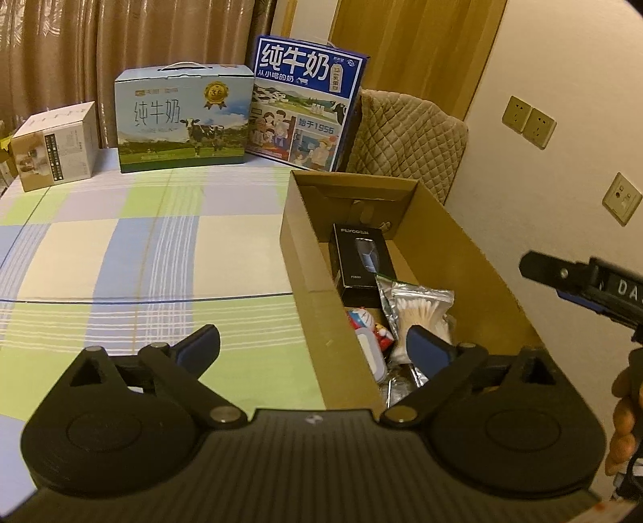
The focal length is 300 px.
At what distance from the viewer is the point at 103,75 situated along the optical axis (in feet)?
3.104

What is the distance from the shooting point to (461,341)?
0.374 m

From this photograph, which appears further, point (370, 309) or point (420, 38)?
point (420, 38)

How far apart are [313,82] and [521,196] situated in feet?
2.003

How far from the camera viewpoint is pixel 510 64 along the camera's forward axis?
1.949 feet

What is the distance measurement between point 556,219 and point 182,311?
0.818m

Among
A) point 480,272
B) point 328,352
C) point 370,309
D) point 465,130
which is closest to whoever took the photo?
point 328,352

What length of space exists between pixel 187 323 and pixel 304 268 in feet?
0.521

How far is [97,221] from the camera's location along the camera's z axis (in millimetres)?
416

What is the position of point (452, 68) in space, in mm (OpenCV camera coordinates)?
(397, -534, 671)

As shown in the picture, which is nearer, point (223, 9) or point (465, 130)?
point (465, 130)

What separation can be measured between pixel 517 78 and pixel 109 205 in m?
1.037

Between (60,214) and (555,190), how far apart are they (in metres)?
1.085

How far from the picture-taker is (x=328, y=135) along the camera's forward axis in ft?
1.942

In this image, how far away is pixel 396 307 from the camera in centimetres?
35.1

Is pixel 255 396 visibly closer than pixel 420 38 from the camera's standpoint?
Yes

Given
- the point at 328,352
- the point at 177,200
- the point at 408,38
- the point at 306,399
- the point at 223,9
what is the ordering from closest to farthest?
the point at 328,352 < the point at 306,399 < the point at 177,200 < the point at 408,38 < the point at 223,9

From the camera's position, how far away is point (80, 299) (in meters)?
0.312

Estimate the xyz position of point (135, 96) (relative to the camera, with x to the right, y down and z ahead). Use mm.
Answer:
(-327, -292, 425)

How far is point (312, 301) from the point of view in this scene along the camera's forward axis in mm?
313

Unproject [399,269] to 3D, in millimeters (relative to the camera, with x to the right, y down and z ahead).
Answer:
(142, 23, 484)

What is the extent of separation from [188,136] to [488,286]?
22.79 inches

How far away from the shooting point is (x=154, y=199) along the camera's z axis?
486mm
